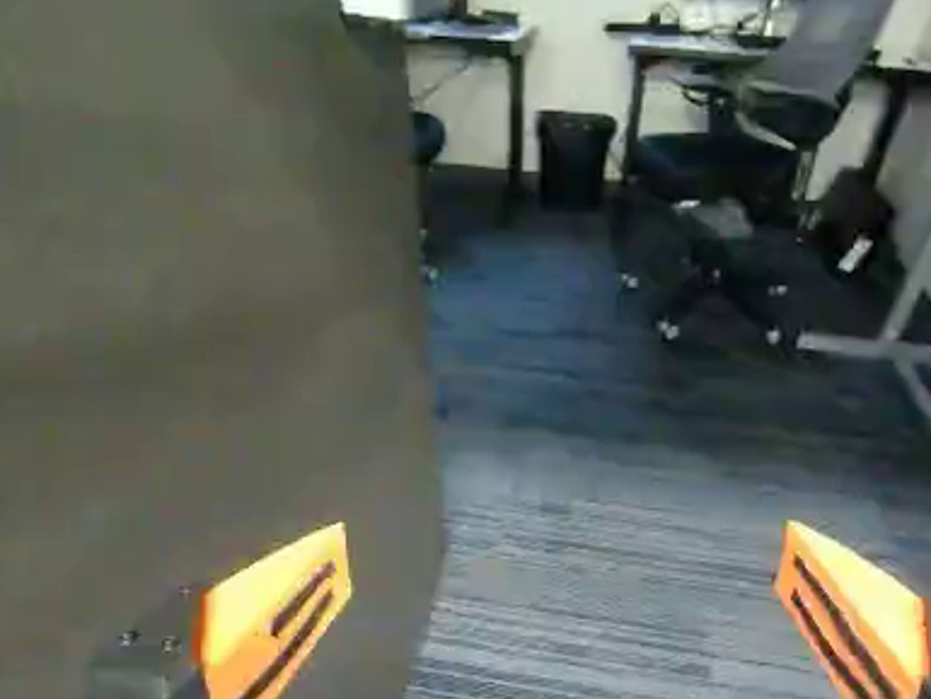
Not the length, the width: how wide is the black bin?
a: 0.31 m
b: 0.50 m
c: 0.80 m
a
